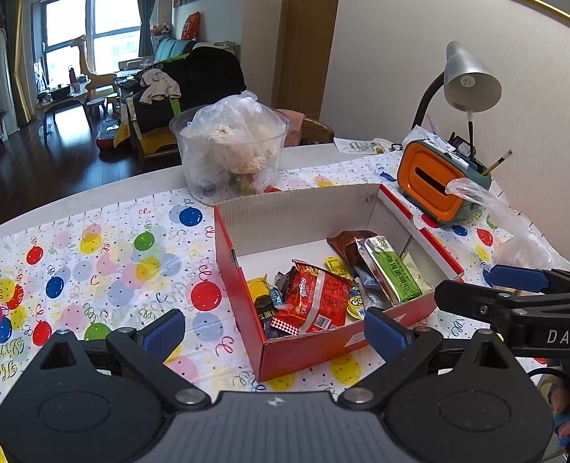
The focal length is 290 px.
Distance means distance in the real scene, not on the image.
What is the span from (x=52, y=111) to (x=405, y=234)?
3.67 m

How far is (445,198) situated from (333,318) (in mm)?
394

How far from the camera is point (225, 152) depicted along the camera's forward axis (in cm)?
44.7

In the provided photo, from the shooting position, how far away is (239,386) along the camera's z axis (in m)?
0.29

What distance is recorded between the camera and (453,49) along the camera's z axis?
0.48 m

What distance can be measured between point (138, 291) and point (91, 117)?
3.81 m

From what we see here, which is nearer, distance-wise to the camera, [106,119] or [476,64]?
[476,64]

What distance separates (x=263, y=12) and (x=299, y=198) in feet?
6.64

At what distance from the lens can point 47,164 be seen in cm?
202.9

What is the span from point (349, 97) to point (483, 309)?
119.9cm

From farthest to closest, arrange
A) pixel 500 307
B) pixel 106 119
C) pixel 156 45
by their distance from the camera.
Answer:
pixel 156 45 > pixel 106 119 > pixel 500 307

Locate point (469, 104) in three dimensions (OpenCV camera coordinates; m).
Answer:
(0.424, -0.296, 0.510)

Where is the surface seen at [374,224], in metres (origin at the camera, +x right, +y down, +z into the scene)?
(0.161, -0.014, 0.500)

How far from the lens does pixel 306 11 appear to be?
180.2 centimetres

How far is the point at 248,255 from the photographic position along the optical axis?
0.45 m

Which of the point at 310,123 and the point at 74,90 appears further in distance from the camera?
the point at 74,90

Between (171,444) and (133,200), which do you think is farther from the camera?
(133,200)

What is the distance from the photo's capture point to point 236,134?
43.6 cm

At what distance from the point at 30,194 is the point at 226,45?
200.9 cm

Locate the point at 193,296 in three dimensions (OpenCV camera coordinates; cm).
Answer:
(-12.9, 9.1, 38.2)

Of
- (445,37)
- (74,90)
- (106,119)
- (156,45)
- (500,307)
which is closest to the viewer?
(500,307)

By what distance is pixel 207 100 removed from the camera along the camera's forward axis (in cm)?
178.4

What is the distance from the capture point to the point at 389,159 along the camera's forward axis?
2.440 ft
